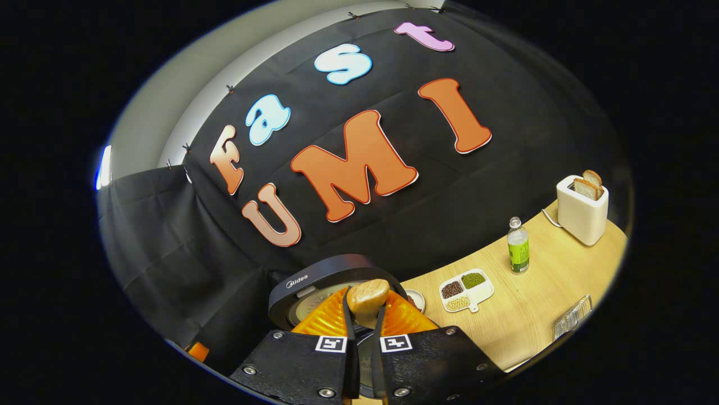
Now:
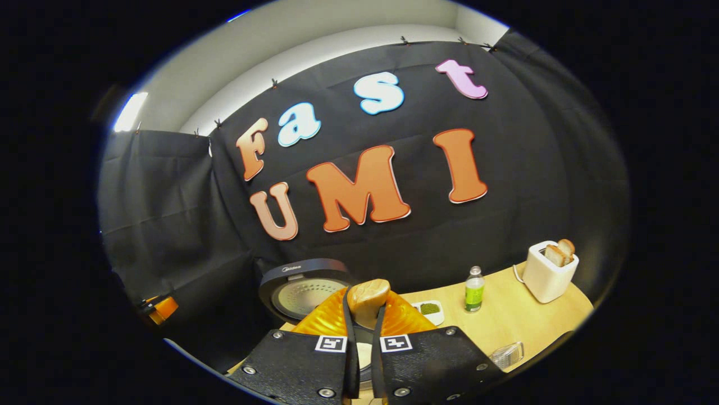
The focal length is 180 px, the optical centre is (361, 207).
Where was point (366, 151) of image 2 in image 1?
[349, 121]
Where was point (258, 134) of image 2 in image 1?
[228, 142]
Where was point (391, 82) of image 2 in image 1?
[353, 51]
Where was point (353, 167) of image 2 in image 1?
[339, 142]
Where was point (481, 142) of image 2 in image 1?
[467, 88]
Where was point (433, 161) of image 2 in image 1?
[425, 115]
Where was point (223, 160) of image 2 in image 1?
[203, 181]
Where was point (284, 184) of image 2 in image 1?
[271, 185]
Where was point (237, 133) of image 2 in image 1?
[208, 150]
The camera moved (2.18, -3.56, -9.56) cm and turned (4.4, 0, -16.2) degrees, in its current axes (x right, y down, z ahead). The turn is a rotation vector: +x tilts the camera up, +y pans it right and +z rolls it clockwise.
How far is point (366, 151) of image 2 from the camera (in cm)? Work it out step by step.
Same point in image 1: (349, 121)
Lens distortion: too large to triangulate
Depth ~ 66.4 cm
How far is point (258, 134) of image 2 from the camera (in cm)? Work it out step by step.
Same point in image 1: (228, 142)
Lens distortion: too large to triangulate
Depth ~ 79.9 cm
